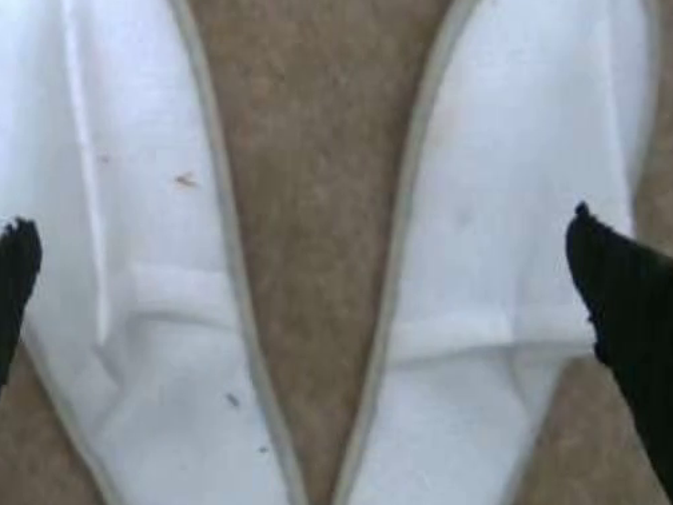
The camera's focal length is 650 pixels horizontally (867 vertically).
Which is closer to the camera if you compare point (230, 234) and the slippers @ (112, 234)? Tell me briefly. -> Going with the slippers @ (112, 234).
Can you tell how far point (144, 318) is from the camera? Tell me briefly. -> Looks like 26.1 centimeters.
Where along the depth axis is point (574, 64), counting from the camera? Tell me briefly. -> About 27.7 centimeters from the camera.
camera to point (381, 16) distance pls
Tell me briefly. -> 29.0 centimeters from the camera.
